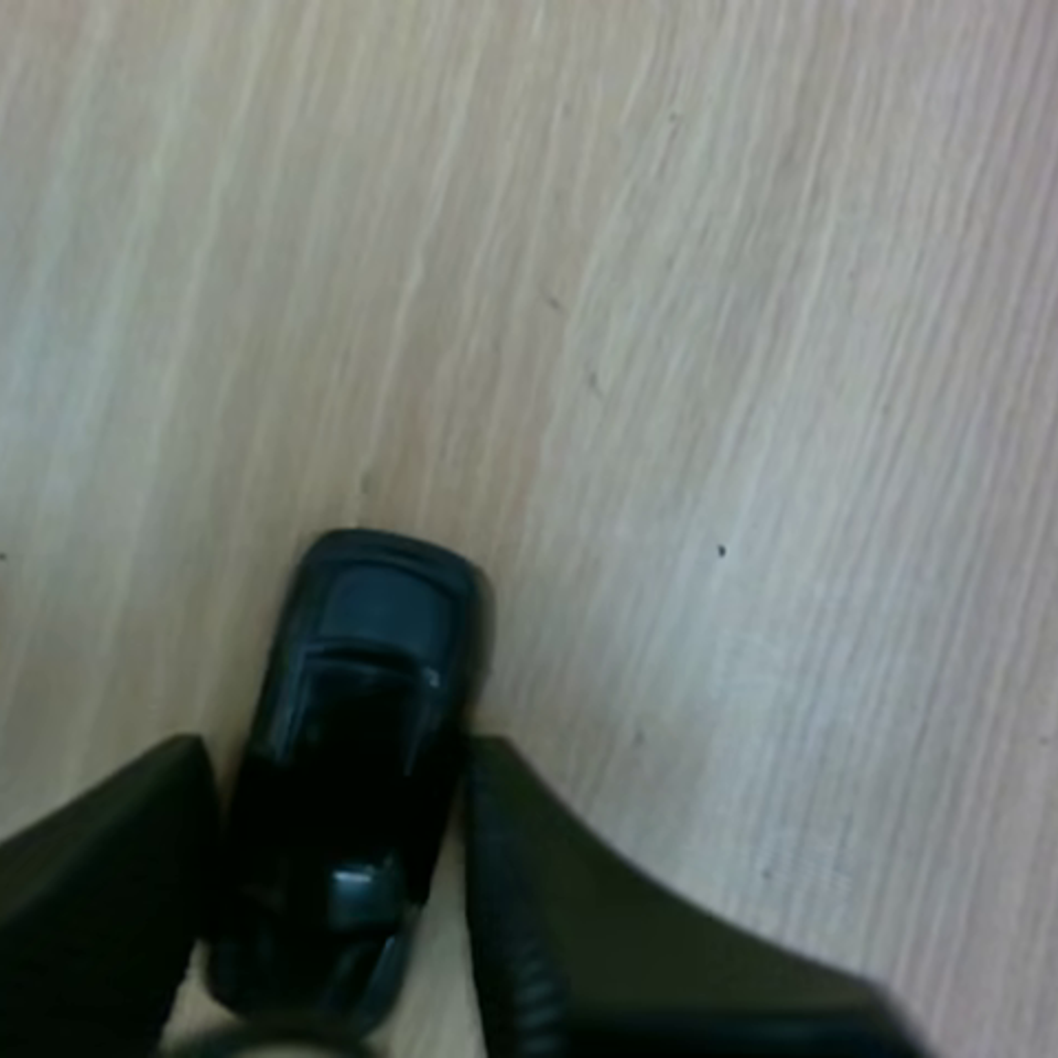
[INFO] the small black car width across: 27mm.
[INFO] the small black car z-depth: 108mm.
